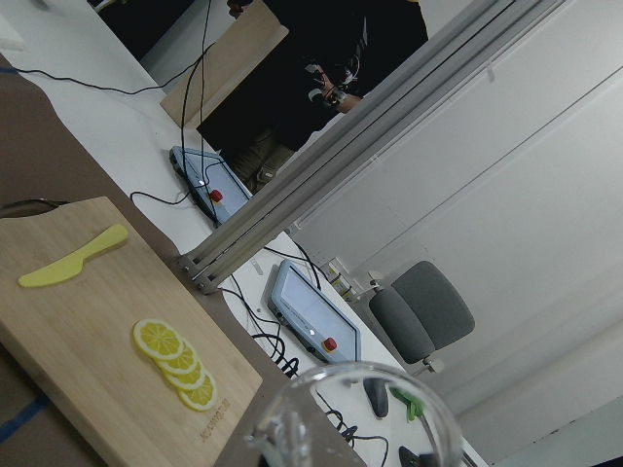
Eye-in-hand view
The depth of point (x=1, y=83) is 61.6 centimeters.
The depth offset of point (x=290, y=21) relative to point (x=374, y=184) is -135.0 centimeters.
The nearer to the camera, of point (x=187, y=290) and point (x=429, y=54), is point (x=429, y=54).
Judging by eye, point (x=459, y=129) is 234.6 centimeters from the camera.
